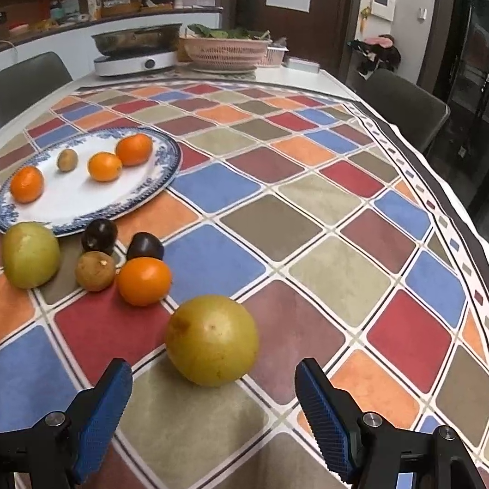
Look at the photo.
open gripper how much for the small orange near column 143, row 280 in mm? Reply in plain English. Roughly 35 mm.
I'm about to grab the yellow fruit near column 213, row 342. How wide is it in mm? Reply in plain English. Approximately 45 mm.
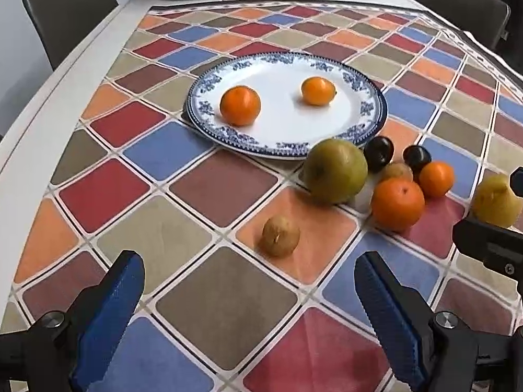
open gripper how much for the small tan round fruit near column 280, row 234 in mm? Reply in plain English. Roughly 25 mm.
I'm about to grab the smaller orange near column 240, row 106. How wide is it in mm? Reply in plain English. Approximately 40 mm.
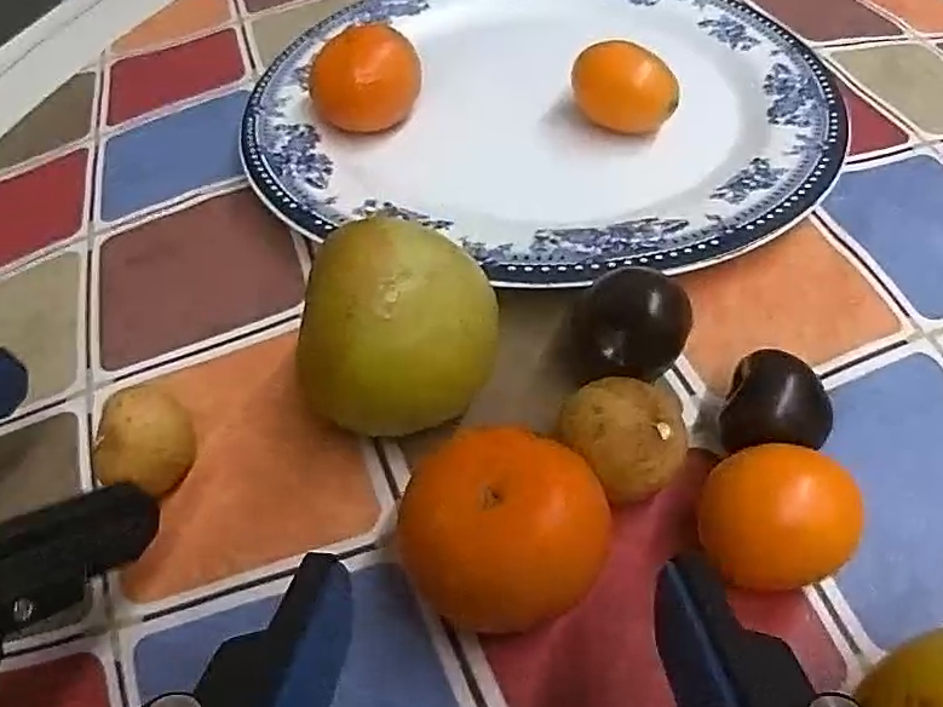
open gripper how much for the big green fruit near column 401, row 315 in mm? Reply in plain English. Roughly 42 mm.
